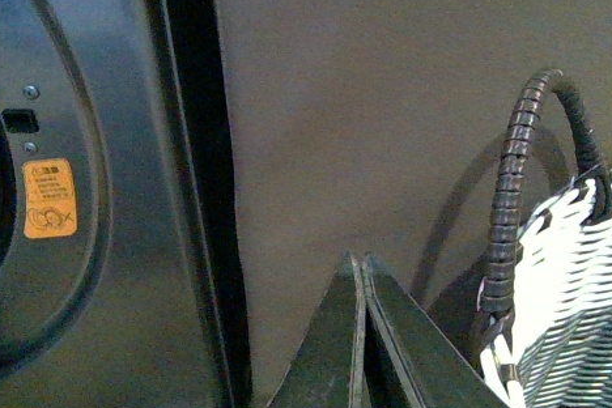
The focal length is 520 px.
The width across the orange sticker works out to 3.6 cm.
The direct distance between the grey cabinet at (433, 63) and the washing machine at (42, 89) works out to 22.8 cm.
